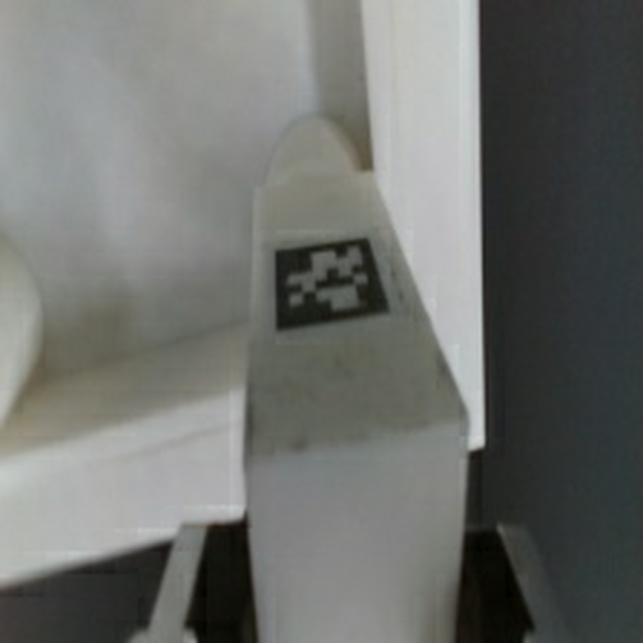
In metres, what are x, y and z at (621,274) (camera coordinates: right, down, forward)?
(0.103, -0.008, 0.159)

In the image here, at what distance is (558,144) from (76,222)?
0.160 meters

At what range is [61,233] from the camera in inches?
6.10

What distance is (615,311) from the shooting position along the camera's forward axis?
6.40 inches

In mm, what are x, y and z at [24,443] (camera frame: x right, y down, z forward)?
(-101, 24, 152)

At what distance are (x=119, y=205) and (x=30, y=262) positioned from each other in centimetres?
3.5

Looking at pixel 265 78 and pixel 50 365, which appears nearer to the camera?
pixel 265 78

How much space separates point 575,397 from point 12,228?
20.4 cm

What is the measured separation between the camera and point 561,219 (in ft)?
0.503

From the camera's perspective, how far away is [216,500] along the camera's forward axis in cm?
15.4

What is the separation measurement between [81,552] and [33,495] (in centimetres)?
1.9

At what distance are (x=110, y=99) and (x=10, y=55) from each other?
31mm

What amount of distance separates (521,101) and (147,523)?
14.6 cm

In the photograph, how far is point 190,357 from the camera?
15.9 cm

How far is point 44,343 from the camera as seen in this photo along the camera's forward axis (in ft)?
0.541

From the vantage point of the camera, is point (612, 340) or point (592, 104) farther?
point (612, 340)

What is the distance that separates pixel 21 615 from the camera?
0.202 metres

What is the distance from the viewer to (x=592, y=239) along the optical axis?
6.11 inches

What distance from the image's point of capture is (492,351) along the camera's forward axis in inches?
6.57

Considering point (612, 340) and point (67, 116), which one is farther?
point (612, 340)

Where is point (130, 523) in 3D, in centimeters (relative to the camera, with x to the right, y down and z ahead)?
(-6.8, 4.0, 15.7)
